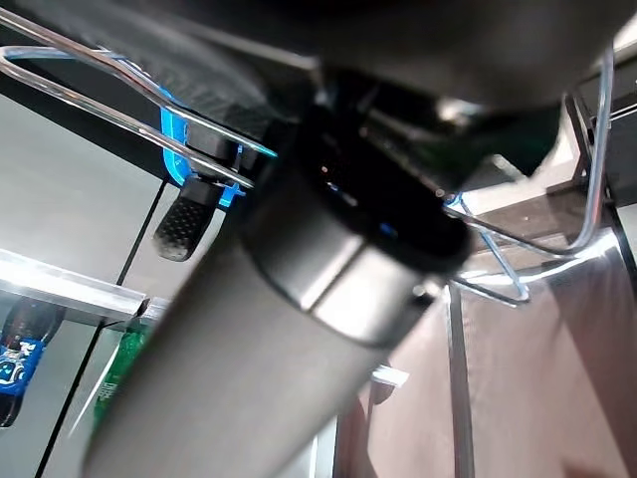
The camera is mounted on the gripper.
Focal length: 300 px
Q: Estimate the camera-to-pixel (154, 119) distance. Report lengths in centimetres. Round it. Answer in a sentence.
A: The distance from the camera to pixel (154, 119) is 64 cm.
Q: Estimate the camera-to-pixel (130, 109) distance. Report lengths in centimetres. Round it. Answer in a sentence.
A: The distance from the camera to pixel (130, 109) is 62 cm.
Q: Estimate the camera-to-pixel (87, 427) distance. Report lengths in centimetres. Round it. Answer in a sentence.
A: The distance from the camera to pixel (87, 427) is 62 cm.
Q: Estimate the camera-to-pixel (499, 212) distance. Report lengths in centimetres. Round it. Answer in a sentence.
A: The distance from the camera to pixel (499, 212) is 94 cm.
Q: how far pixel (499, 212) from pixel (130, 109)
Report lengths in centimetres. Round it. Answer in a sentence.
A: The segment joining pixel (499, 212) and pixel (130, 109) has a length of 102 cm.
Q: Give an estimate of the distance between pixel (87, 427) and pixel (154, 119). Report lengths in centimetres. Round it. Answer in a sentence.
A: The actual distance between pixel (87, 427) and pixel (154, 119) is close to 66 cm.
